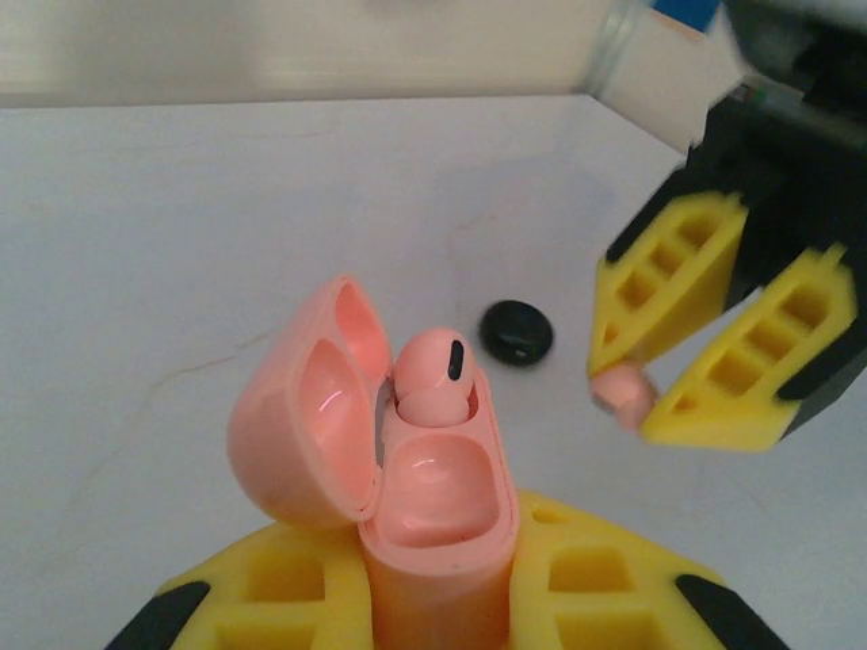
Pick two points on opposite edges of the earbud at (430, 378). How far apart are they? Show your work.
Real size ≈ 1.4 cm
Edge pixels: (394, 378), (473, 378)
Size in pixels = 473 - 394 = 79 px
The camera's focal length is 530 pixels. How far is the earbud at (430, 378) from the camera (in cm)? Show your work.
Depth = focal length * real size / size in pixels = 530 * 1.4 / 79 = 9.4 cm
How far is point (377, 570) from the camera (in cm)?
6.5
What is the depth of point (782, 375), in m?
0.131
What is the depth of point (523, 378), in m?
0.329
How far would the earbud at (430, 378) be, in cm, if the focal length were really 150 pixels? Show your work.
Depth = focal length * real size / size in pixels = 150 * 1.4 / 79 = 2.7 cm
